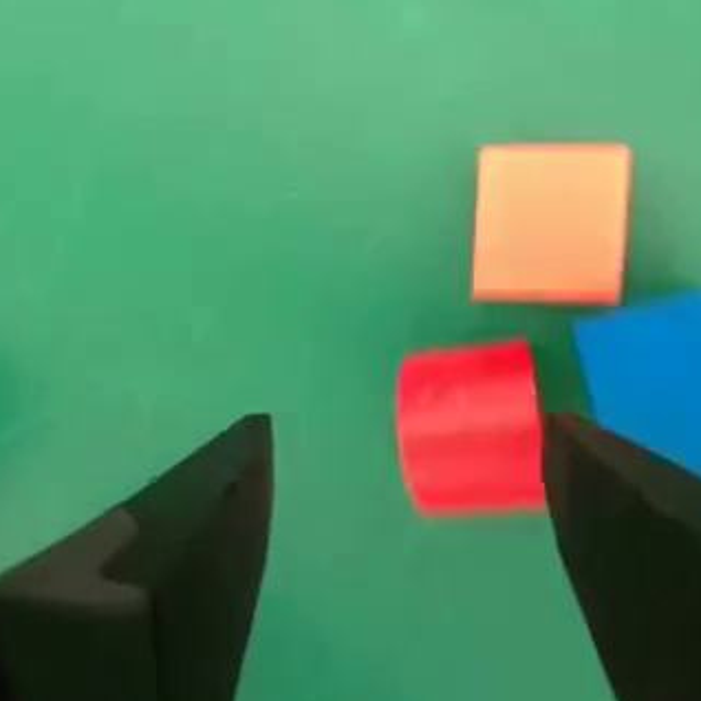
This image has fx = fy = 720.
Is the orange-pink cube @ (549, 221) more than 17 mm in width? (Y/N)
Y
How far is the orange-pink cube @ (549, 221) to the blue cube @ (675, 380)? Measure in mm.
~39 mm
